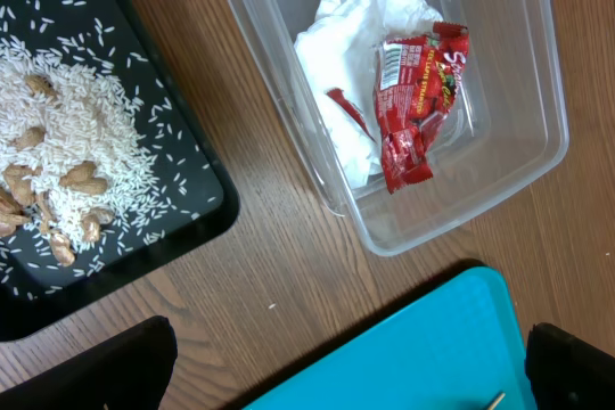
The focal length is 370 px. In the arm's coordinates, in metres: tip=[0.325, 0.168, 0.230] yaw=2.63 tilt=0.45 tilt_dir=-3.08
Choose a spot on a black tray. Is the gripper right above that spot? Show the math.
Black tray: pixel (21, 314)
Where the gripper would land: (246, 189)
Gap right in the image: about -0.164 m
Gap up in the image: about -0.083 m
Image right, in the arm's axes = (cos(yaw), sin(yaw)) = (cos(2.63), sin(2.63)) = (-0.872, 0.490)
Image up, in the arm's axes = (-sin(yaw), cos(yaw)) = (-0.490, -0.872)
Move = gap right * image right + gap up * image up = -0.164 * (-0.872, 0.490) + (-0.083) * (-0.490, -0.872) = (0.184, -0.008) m
New position = tip + move = (0.325, 0.168) + (0.184, -0.008) = (0.509, 0.160) m
Distance to move = sqrt(0.184^2 + (-0.008)^2) = 0.184 m
Lined up (within 0.02 m)? 0.184 >= 0.02, so no
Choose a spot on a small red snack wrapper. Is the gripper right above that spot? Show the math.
Small red snack wrapper: pixel (423, 60)
Where the gripper would land: (246, 189)
Gap right in the image: about 0.121 m
Gap up in the image: about 0.100 m
Image right, in the arm's axes = (cos(yaw), sin(yaw)) = (cos(2.63), sin(2.63)) = (-0.872, 0.490)
Image up, in the arm's axes = (-sin(yaw), cos(yaw)) = (-0.490, -0.872)
Move = gap right * image right + gap up * image up = 0.121 * (-0.872, 0.490) + 0.100 * (-0.490, -0.872) = (-0.155, -0.028) m
New position = tip + move = (0.325, 0.168) + (-0.155, -0.028) = (0.170, 0.140) m
Distance to move = sqrt((-0.155)^2 + (-0.028)^2) = 0.158 m
Lined up (within 0.02 m)? 0.158 >= 0.02, so no
